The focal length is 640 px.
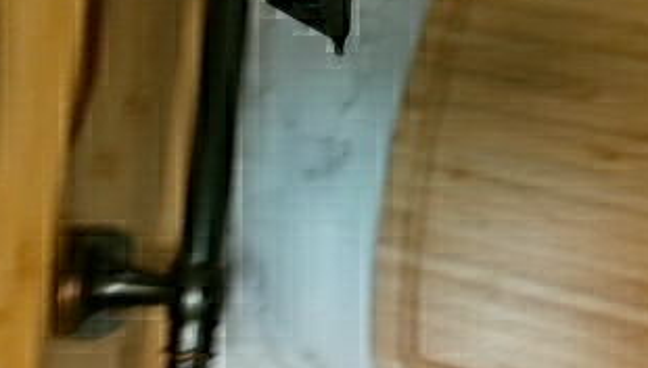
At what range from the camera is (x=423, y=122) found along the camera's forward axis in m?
0.356

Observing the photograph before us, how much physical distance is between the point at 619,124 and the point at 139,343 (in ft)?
0.922

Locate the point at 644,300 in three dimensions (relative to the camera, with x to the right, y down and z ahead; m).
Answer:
(0.165, 0.060, 0.321)

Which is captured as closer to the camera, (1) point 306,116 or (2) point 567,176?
(2) point 567,176

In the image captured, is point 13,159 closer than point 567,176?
Yes

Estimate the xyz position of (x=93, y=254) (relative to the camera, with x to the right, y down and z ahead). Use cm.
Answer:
(-10.0, 3.1, 29.3)

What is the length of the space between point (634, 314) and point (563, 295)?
0.119 ft

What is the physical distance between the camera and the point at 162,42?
357mm

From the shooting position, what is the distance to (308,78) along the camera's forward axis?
39.0cm

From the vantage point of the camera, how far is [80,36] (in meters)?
0.275

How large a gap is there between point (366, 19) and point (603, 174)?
0.163m

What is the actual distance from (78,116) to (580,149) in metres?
0.247

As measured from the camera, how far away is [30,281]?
265mm

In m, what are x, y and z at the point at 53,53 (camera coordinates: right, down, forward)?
(-0.110, -0.053, 0.274)

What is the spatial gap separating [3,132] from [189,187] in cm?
7.7

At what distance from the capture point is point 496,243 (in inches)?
13.39

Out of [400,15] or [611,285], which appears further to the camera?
[400,15]

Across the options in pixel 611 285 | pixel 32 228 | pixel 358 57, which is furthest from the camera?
pixel 358 57

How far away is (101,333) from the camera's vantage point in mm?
308

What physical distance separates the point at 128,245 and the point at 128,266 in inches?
1.03

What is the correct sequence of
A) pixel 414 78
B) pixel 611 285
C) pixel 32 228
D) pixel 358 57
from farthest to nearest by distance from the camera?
pixel 358 57
pixel 414 78
pixel 611 285
pixel 32 228

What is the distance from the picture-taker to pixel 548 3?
34.8 centimetres

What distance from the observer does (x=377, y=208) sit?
0.371m
